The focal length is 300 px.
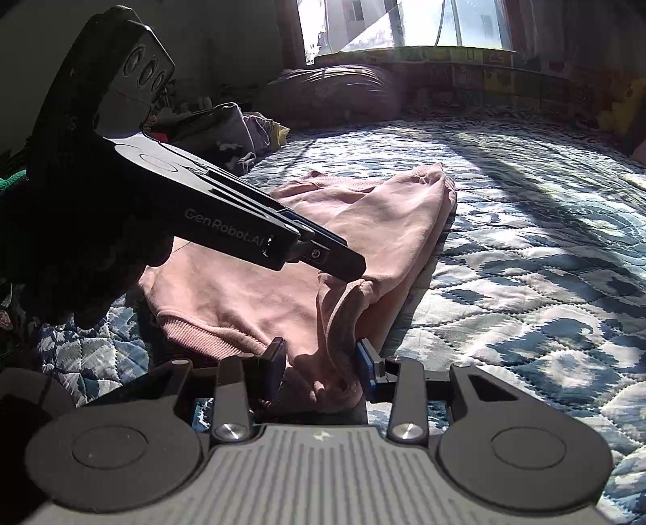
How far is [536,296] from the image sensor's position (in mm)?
185

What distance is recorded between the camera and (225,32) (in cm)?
170.0

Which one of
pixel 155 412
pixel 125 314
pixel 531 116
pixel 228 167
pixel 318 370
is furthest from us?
pixel 531 116

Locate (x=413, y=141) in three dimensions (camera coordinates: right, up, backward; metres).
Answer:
(0.255, 0.352, -0.728)

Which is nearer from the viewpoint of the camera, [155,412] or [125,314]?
[155,412]

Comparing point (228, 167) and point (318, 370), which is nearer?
point (318, 370)

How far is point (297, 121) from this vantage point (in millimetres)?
1269

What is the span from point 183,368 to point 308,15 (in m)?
2.163

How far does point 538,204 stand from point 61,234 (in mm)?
488

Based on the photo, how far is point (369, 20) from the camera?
1302mm

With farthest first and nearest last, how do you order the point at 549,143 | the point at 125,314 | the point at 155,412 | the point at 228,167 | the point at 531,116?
the point at 531,116 → the point at 549,143 → the point at 228,167 → the point at 125,314 → the point at 155,412

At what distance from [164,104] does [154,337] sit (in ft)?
6.168

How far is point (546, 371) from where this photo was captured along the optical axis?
0.431 ft

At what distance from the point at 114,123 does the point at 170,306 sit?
155mm

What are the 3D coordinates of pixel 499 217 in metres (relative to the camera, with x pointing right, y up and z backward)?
(0.209, 0.064, -0.299)

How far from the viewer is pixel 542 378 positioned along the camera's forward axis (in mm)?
129

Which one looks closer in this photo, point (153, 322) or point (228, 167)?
point (153, 322)

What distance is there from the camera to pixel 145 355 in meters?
0.202

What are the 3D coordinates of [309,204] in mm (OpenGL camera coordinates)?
(-12, 89, -384)

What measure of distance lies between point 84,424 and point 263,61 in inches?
91.58

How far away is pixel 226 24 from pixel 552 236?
2.540 meters

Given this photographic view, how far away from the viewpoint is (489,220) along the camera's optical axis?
295 mm

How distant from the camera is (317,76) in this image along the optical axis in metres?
1.193
